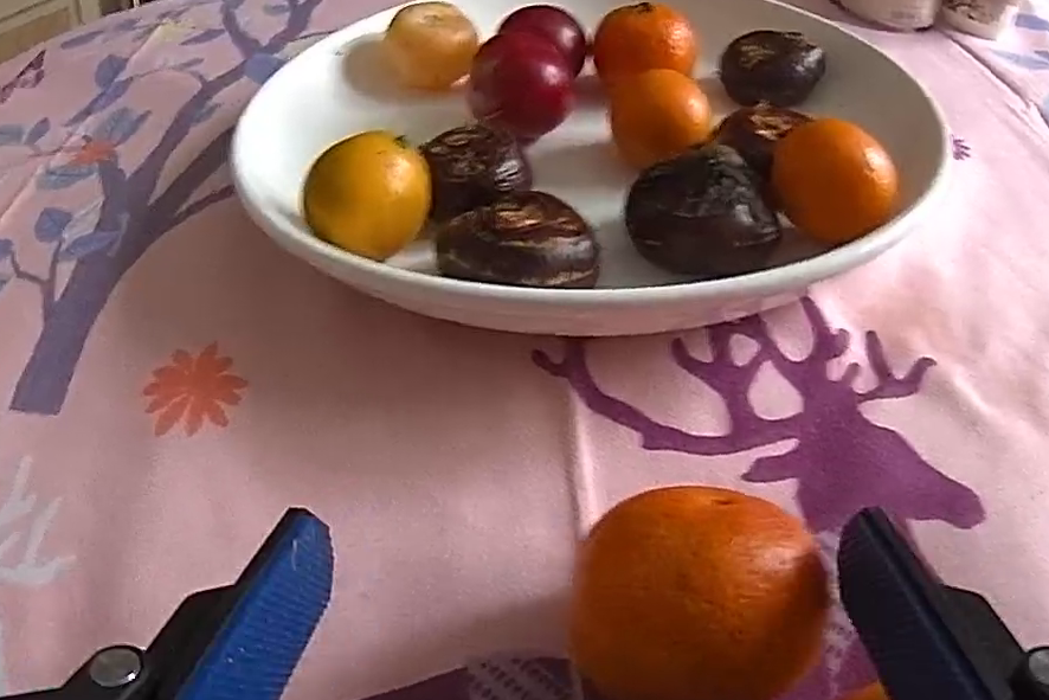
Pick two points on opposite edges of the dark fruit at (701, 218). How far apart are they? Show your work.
Physical size ≈ 3.9 cm
Opposite edges: (637, 248), (761, 192)
Apparent size = √((761 − 637)² + (248 − 192)²) = 136 px
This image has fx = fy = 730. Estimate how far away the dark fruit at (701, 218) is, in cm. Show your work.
Depth = focal length × physical size ÷ apparent size = 730 × 3.9 ÷ 136 = 20.9 cm
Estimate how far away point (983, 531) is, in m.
0.15
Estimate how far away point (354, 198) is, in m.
0.19
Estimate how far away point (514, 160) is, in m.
0.22
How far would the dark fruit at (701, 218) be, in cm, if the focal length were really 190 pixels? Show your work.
Depth = focal length × physical size ÷ apparent size = 190 × 3.9 ÷ 136 = 5.4 cm
